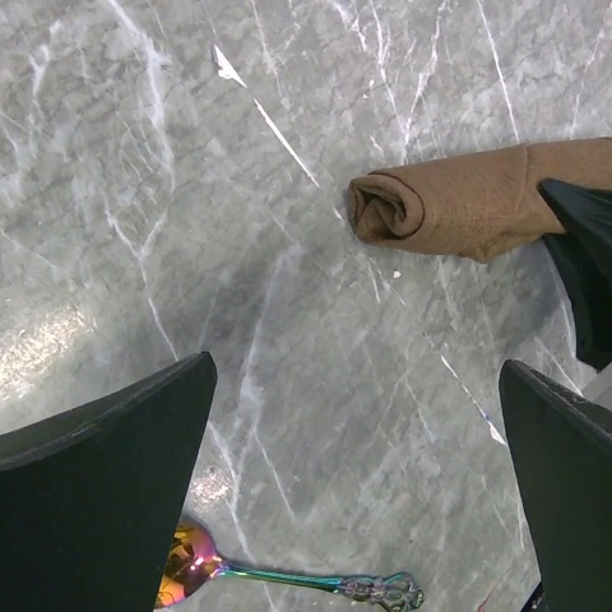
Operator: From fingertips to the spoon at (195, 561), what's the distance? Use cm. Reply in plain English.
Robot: 18.0 cm.
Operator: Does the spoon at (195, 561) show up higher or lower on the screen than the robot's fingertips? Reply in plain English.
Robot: The spoon at (195, 561) is lower in the image.
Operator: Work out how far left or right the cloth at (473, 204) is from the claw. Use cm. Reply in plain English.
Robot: Something like 6.5 cm right.
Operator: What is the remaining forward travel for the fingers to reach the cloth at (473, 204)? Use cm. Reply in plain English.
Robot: Close to 16.5 cm.
